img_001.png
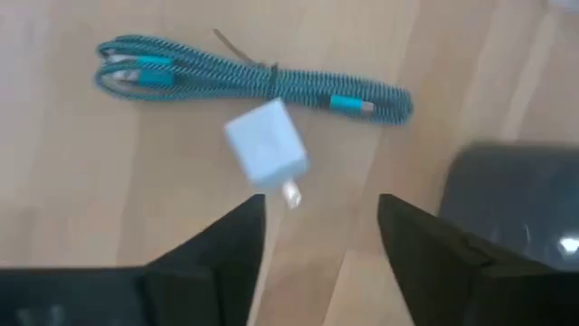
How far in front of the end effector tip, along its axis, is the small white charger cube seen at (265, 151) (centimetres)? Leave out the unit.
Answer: 4.1
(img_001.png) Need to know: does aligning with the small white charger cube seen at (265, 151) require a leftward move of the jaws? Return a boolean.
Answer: true
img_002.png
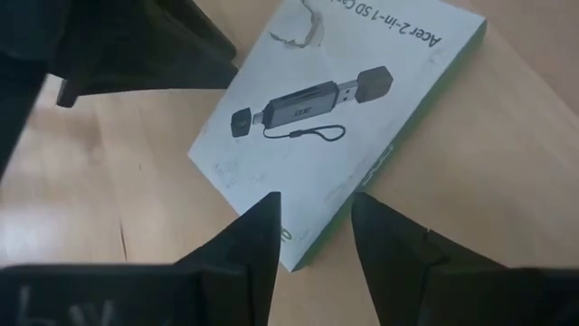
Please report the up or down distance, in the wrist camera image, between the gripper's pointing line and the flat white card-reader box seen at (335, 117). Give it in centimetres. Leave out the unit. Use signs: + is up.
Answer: 3.0
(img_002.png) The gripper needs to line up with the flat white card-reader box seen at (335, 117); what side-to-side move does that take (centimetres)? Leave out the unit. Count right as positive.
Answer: 0.9
